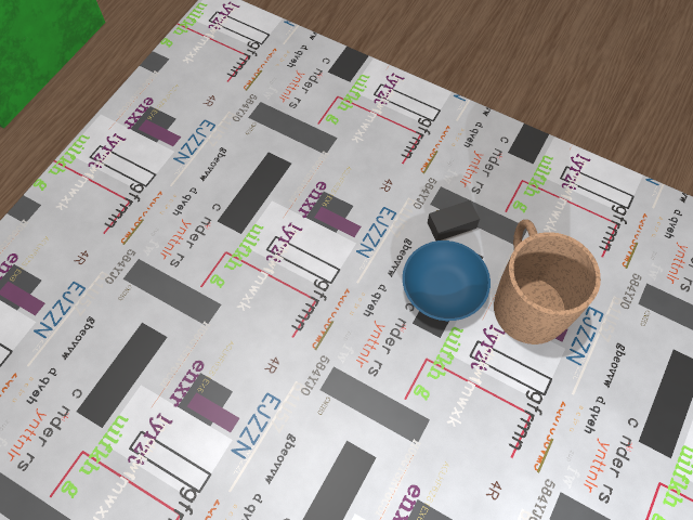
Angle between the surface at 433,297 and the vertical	89 deg
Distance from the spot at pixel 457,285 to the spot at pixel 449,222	8.0 cm
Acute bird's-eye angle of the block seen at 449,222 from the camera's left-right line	20 deg
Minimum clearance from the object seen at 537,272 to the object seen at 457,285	0.8 cm
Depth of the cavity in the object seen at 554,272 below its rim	10.4 cm
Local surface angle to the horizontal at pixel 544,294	0 deg
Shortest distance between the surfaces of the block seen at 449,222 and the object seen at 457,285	1.2 cm
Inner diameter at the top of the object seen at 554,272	8.8 cm
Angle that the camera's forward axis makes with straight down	26 deg
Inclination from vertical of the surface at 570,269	1 deg
